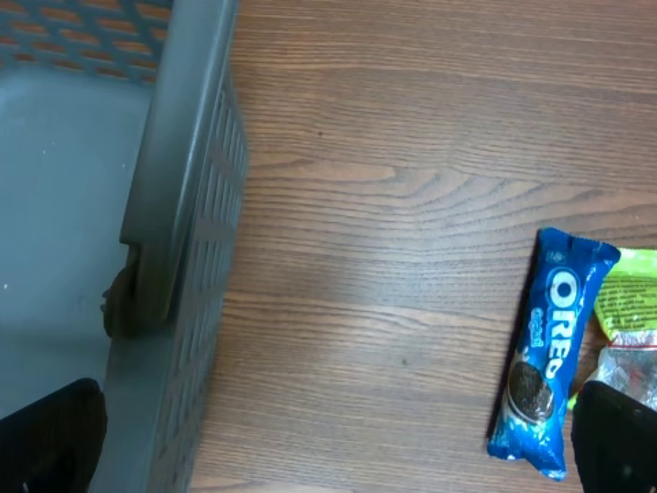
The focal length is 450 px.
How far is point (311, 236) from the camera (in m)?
0.39
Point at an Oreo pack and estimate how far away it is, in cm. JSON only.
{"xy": [575, 259], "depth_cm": 36.4}
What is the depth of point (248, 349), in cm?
38.5
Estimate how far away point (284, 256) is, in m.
0.39
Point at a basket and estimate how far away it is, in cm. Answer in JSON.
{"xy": [71, 143], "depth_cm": 38.2}
